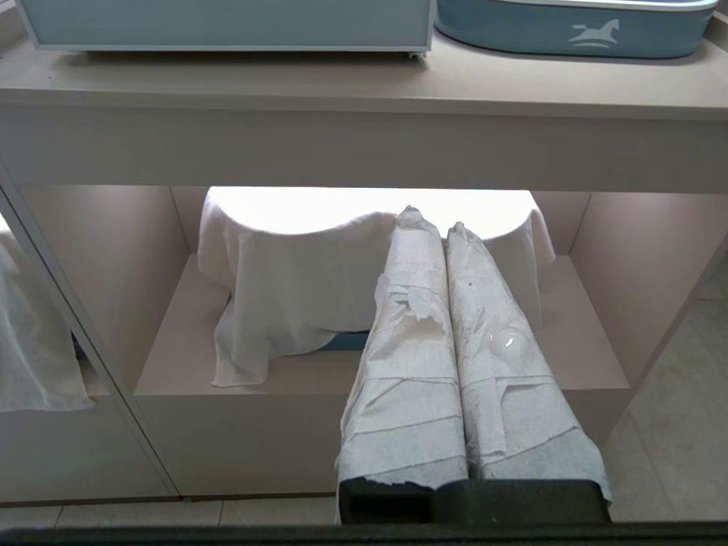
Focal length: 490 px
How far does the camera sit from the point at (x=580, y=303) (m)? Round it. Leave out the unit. 0.93
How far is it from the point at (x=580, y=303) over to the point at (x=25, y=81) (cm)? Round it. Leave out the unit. 90
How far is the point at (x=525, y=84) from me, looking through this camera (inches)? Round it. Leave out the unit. 19
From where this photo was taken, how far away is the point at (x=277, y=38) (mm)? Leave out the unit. 496
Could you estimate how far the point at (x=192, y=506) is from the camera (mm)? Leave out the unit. 1055
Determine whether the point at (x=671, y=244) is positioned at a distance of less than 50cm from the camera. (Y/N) N
